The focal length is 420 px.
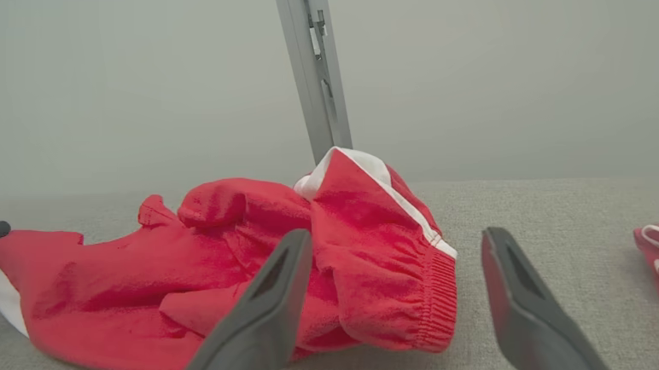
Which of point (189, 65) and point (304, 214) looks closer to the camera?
point (304, 214)

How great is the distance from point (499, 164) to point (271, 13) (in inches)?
16.43

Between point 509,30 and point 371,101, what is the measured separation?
227 mm

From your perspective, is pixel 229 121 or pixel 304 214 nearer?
pixel 304 214

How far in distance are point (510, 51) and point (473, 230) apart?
36.3 centimetres

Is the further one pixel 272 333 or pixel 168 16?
pixel 168 16

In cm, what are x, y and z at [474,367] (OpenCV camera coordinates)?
(6.9, 8.8, 19.7)

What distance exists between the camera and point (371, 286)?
17.7cm

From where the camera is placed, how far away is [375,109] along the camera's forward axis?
662 mm

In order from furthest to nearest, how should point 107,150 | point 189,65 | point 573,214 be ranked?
point 107,150, point 189,65, point 573,214

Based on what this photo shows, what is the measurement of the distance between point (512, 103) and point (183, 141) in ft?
1.86

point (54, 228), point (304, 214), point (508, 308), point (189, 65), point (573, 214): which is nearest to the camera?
point (508, 308)

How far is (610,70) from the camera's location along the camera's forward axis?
20.26 inches

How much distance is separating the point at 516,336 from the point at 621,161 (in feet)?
2.07

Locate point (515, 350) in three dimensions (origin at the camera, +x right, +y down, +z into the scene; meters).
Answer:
(0.036, 0.032, 0.078)

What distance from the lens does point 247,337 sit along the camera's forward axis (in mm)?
81

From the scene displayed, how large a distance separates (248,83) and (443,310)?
0.59 metres

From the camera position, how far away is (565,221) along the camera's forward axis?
0.948 feet

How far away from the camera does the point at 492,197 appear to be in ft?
1.13

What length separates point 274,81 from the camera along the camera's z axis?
684 millimetres

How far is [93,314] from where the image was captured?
268mm

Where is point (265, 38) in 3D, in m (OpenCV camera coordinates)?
(-0.096, -0.224, 0.654)

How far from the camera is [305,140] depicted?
721 mm
